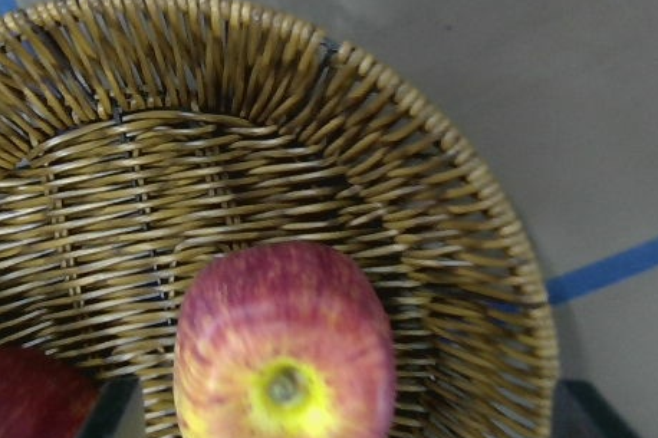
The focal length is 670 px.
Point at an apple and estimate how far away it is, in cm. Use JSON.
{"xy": [285, 362], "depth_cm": 19.3}
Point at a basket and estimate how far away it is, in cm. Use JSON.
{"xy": [36, 193], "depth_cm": 25.3}
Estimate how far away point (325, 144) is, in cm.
24.1
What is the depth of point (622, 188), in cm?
24.4
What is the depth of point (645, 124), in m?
0.24
